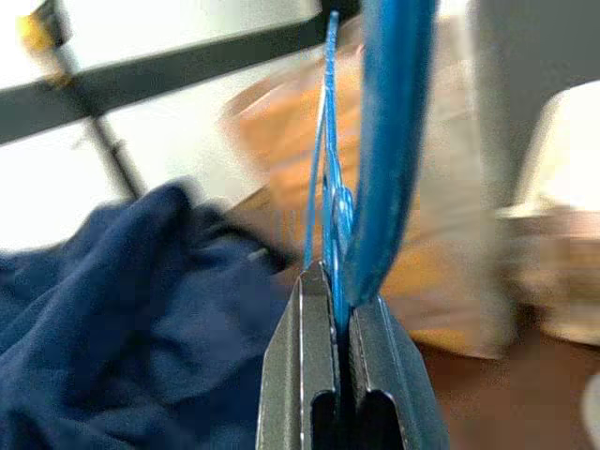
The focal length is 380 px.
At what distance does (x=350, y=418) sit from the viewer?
0.068m

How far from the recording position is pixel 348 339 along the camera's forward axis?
0.252ft

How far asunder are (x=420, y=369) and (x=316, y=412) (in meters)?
0.022

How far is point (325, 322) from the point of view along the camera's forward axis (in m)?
0.075

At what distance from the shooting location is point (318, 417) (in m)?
0.064

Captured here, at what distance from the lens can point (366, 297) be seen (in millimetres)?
72

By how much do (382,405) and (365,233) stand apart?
29mm

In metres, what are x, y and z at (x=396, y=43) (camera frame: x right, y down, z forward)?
(0.016, -0.029, 0.063)

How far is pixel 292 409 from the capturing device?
0.064m

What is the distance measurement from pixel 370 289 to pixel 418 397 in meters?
0.021

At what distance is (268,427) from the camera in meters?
0.064

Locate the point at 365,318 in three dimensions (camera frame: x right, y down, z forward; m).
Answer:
(0.013, 0.020, 0.074)

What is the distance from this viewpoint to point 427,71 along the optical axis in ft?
0.213

